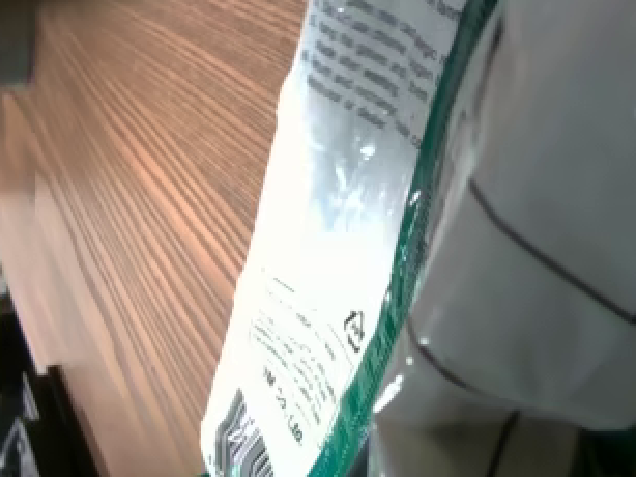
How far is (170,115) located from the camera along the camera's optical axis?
238 millimetres

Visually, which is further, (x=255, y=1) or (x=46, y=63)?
(x=46, y=63)

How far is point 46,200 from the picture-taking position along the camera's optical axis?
44.5cm

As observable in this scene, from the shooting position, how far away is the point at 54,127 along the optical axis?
40.7 centimetres

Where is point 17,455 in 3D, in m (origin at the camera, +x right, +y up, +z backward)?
(-0.180, -0.132, -0.450)

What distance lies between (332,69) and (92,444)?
1.067ft

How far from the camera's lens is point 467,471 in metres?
0.071

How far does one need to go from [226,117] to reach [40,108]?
0.928ft

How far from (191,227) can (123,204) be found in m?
0.080

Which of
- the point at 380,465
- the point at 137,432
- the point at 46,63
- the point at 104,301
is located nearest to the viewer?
the point at 380,465

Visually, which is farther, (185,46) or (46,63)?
(46,63)

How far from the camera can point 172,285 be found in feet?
0.830

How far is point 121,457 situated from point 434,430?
302mm

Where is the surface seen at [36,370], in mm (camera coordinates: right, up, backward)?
(-208, -98, -550)

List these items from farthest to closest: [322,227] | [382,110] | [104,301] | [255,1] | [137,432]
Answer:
[104,301] → [137,432] → [255,1] → [322,227] → [382,110]

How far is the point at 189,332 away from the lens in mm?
243

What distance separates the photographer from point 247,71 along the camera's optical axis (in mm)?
183

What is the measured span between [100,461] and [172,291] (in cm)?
17.9

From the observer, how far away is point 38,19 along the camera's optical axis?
1.376 feet

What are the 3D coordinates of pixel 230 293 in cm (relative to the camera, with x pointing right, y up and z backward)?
(-2.5, -1.6, -20.8)

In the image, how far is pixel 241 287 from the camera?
0.191 m

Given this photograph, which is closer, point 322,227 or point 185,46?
point 322,227

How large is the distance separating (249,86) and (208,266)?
6.5 centimetres
